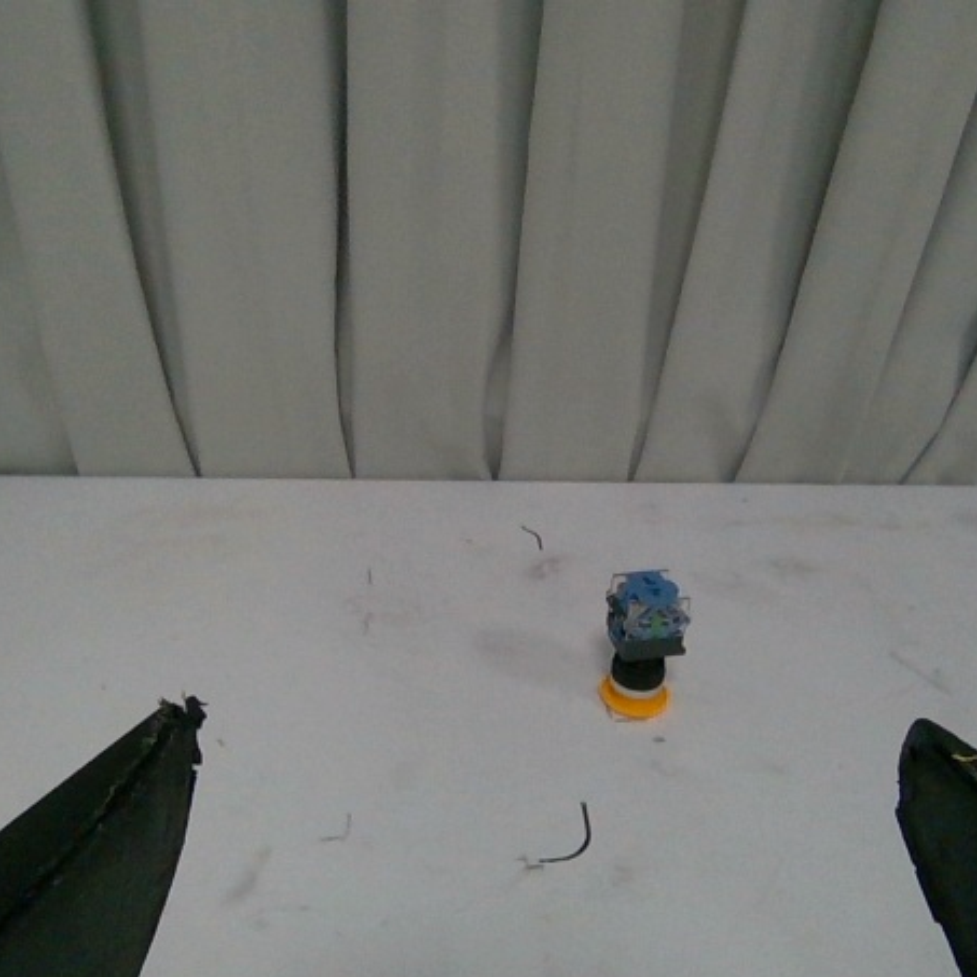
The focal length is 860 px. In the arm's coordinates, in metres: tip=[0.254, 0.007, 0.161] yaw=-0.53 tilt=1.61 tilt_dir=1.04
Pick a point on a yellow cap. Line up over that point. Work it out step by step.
Yellow cap: pixel (624, 706)
Spot straight below the gripper: below the picture
Offset right in the picture ~ 0.087 m
Offset up in the picture ~ 0.289 m
Picture right, in the arm's axes = (cos(yaw), sin(yaw)) = (cos(-0.53), sin(-0.53)) = (0.863, -0.506)
Picture up, in the arm's axes = (-sin(yaw), cos(yaw)) = (0.506, 0.863)
Move = offset right * picture right + offset up * picture up = 0.087 * (0.863, -0.506) + 0.289 * (0.506, 0.863) = (0.221, 0.205) m
New position = tip + move = (0.254, 0.007) + (0.221, 0.205) = (0.475, 0.212) m
Distance to move = sqrt(0.221**2 + 0.205**2) = 0.301 m
Already lined up (within 0.02 m)? 0.301 >= 0.02, so no
